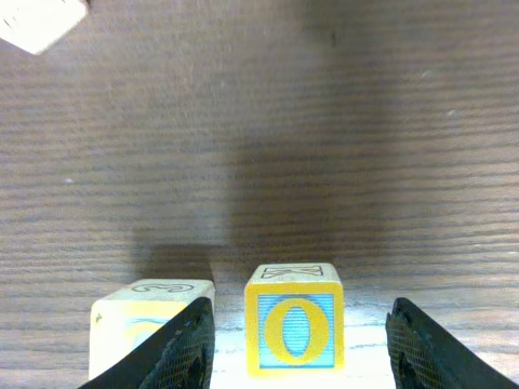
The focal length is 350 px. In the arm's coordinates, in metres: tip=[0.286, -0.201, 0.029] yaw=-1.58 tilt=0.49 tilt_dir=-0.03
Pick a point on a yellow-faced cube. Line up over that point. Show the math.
Yellow-faced cube: pixel (293, 292)
Where the gripper would land: (294, 313)
Offset right in the picture ≈ 0.000 m
Offset up in the picture ≈ 0.006 m
Picture right, in the arm's axes = (cos(yaw), sin(yaw)) = (cos(-1.58), sin(-1.58)) = (-0.009, -1.000)
Picture up, in the arm's axes = (-sin(yaw), cos(yaw)) = (1.000, -0.009)
Move = offset right · picture right + offset up · picture up = 0.000 · (-0.009, -1.000) + 0.006 · (1.000, -0.009) = (0.006, 0.000) m
New position = tip + move = (0.286, -0.201) + (0.006, 0.000) = (0.292, -0.201) m
Length of the move = √(0.006² + 0.000²) = 0.006 m
Lined up before moving (within 0.02 m)? 0.006 < 0.02, so yes
